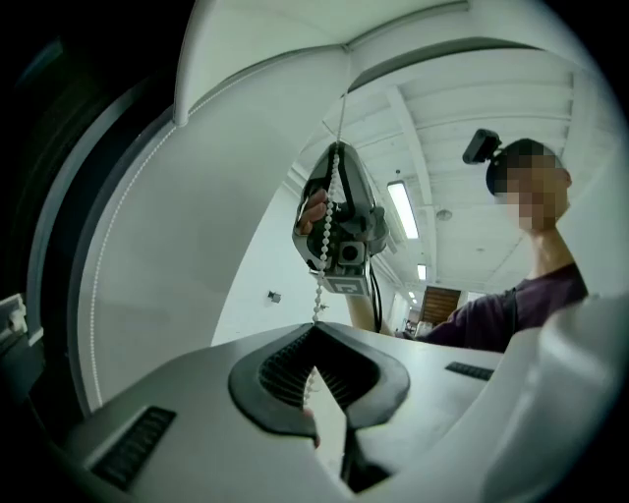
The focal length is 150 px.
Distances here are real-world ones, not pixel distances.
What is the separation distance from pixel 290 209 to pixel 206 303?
1.92 m

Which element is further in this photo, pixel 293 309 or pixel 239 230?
pixel 293 309

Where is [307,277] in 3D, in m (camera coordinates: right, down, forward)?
(-0.106, 0.389, 2.147)

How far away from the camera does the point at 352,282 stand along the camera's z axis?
181 millimetres

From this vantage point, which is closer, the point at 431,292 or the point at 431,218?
the point at 431,218

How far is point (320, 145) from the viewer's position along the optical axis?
1.52 meters

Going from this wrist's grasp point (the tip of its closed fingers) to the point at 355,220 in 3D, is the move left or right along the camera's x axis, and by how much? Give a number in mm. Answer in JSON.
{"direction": "right", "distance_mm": 47}

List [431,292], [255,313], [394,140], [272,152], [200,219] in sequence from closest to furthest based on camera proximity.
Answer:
1. [200,219]
2. [272,152]
3. [394,140]
4. [255,313]
5. [431,292]

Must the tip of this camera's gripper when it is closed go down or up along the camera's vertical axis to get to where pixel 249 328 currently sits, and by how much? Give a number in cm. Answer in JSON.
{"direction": "down", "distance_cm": 84.5}

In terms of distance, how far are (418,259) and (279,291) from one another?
3414mm

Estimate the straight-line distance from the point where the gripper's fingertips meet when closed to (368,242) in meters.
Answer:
0.12

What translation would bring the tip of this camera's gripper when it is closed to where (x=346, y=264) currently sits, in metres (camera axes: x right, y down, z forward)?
(0.031, -0.036, 0.069)

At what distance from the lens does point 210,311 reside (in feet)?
0.72

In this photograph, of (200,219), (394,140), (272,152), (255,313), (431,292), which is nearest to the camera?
(200,219)

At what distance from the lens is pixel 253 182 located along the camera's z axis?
9.81 inches

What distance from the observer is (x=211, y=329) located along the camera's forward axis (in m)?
0.22

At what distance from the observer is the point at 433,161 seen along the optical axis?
1.15 meters

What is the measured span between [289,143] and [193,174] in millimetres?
210

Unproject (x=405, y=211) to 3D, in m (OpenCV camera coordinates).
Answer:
(1.117, -0.484, 1.625)

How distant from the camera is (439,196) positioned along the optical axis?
4.948 feet

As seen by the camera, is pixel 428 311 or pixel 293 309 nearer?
pixel 293 309

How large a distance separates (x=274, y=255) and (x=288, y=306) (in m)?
0.70

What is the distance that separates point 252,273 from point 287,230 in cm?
73.8

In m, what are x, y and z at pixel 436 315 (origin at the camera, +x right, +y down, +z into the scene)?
(4.505, 2.392, 4.288)

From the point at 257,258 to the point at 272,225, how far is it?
0.47 meters

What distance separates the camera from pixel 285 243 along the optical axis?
194.1 cm

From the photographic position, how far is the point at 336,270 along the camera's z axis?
18.4cm
